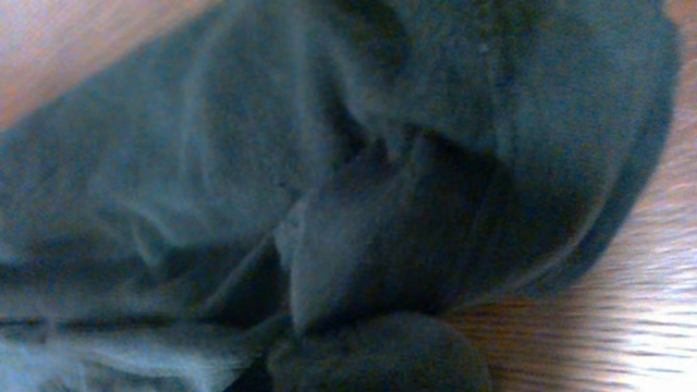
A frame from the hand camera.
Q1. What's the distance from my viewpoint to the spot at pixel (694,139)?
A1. 6.6 centimeters.

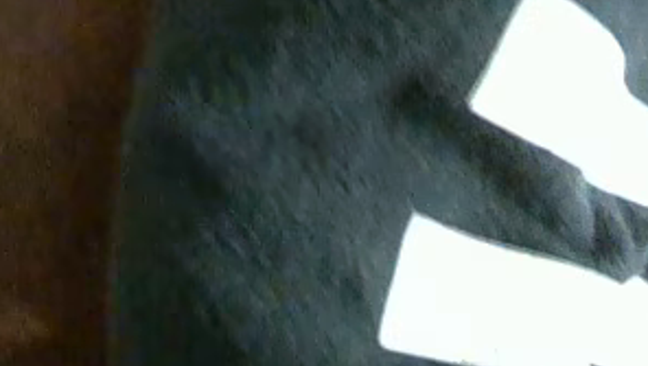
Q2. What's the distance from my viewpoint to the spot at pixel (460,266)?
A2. 8.9 centimeters.

